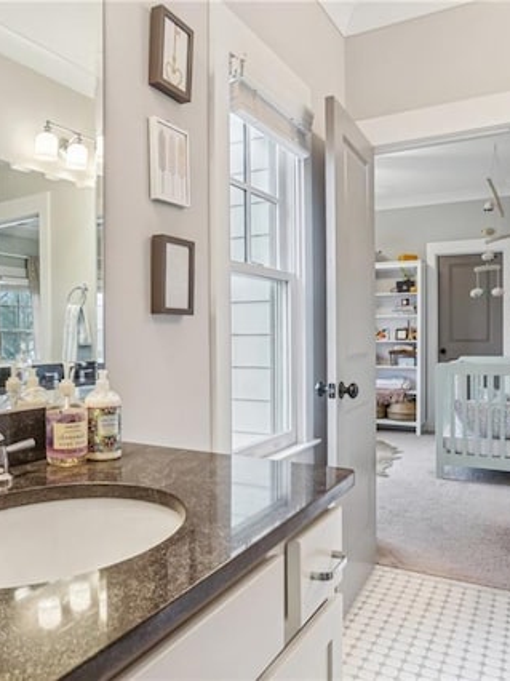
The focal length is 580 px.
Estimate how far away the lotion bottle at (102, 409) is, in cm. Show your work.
Endpoints: (102, 369), (102, 461)
Physical span ≈ 18.3 cm
Span in pixels = 461 - 369 = 92 px
Distance from the camera = focal length · physical span / span in pixels = 580 · 18.3 / 92 = 115.4 cm
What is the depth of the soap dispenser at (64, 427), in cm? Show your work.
Endpoints: (66, 376), (68, 467)
Physical span ≈ 17.5 cm
Span in pixels = √((68 - 66)² + (467 - 376)²) = 91 px
Distance from the camera = focal length · physical span / span in pixels = 580 · 17.5 / 91 = 111.5 cm
